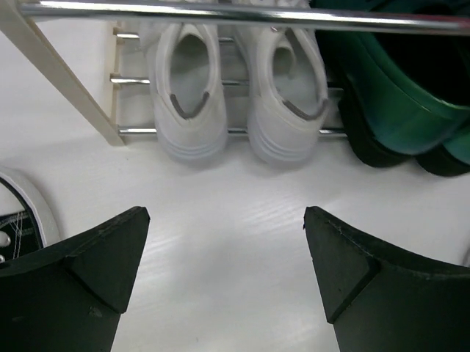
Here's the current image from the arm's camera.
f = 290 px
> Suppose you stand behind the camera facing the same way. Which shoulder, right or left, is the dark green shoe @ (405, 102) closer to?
Right
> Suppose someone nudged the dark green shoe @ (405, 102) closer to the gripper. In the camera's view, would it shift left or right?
Left
